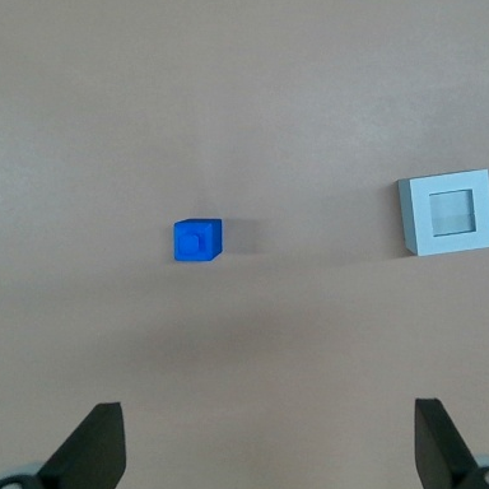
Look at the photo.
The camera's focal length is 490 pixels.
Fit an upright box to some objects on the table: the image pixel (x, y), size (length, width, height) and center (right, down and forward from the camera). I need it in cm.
blue cube: [194, 240], [4.9, 4.9, 7.6], [-5.3, -0.9, 62.4] cm

